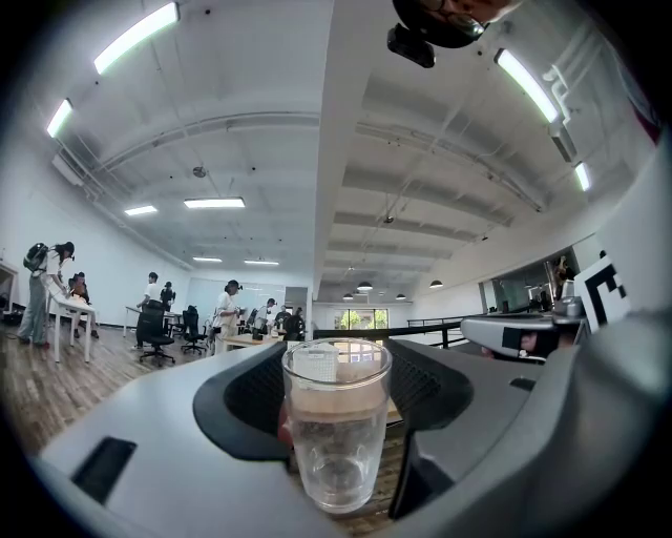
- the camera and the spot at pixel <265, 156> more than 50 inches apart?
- yes
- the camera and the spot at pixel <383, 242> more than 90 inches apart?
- yes
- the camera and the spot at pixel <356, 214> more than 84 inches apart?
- yes
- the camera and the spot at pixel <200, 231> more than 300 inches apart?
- no
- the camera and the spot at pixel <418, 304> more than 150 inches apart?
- yes
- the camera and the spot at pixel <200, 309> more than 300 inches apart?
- no
